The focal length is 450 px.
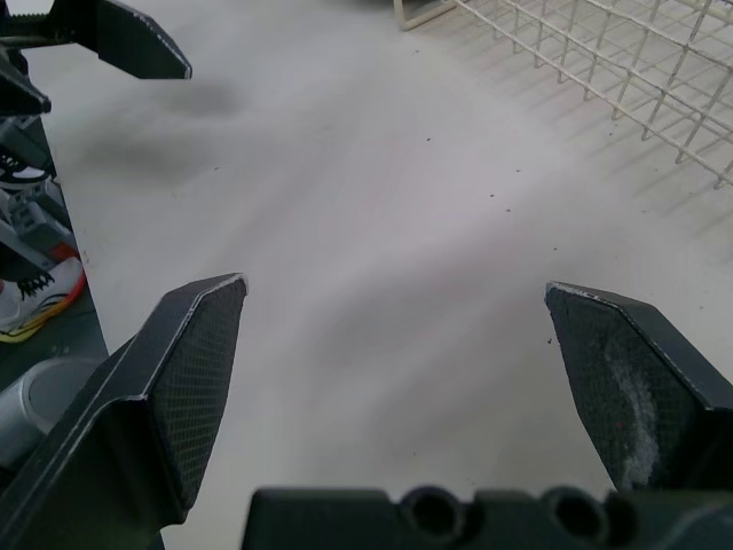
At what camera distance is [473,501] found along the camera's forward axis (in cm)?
6.0

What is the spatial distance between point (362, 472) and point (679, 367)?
0.10 m

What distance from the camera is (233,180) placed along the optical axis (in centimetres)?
22.8

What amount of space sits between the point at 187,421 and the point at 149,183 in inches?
8.23

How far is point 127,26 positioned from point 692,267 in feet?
0.90

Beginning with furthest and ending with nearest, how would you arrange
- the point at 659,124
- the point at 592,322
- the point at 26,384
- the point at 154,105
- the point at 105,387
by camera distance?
the point at 26,384
the point at 154,105
the point at 659,124
the point at 592,322
the point at 105,387

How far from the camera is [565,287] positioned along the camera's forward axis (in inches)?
3.84

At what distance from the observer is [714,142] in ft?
0.55

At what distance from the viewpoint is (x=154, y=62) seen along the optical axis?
0.24 m

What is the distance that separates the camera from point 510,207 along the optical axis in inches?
6.92

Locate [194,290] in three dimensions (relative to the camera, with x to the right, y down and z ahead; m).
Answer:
(-0.032, 0.003, 0.082)

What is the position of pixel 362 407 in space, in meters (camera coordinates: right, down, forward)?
(-0.002, 0.044, 0.148)

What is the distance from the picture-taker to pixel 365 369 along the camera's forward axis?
15.5 centimetres

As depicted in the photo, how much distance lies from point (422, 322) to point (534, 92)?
12.6cm

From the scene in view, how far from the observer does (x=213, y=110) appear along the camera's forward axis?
26.1 cm

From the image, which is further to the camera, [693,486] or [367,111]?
[367,111]

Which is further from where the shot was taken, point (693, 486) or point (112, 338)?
point (112, 338)

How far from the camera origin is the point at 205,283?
0.09m

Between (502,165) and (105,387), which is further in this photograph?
(502,165)

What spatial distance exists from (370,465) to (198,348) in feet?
0.27

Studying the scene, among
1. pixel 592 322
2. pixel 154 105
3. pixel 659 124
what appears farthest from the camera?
pixel 154 105

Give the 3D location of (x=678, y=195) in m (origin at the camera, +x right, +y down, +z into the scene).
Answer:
(0.112, -0.029, 0.160)

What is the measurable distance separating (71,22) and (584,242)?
0.864 ft
